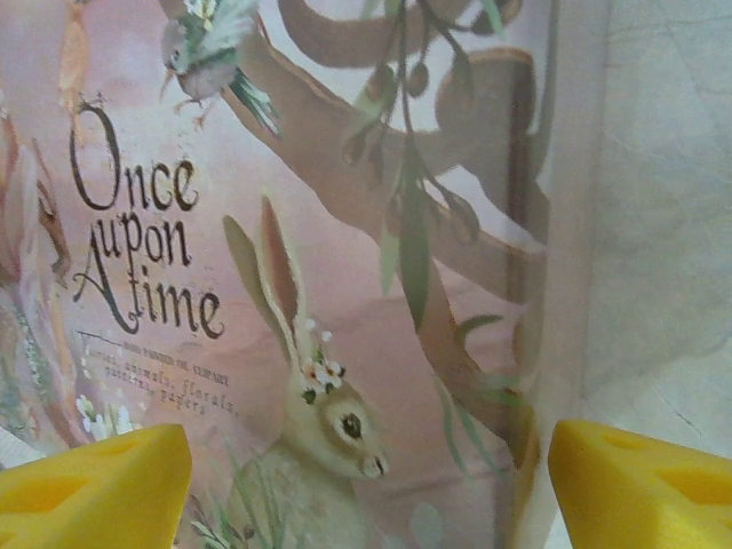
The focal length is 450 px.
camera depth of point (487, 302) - 6.1 cm.
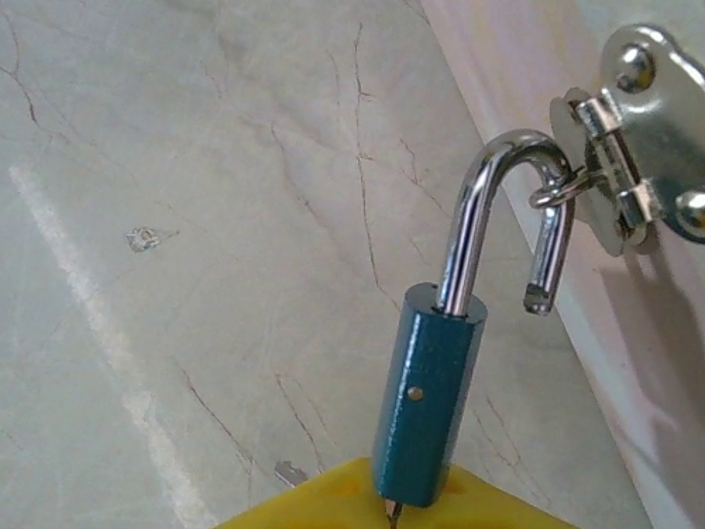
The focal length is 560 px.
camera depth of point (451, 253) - 6.5 cm.
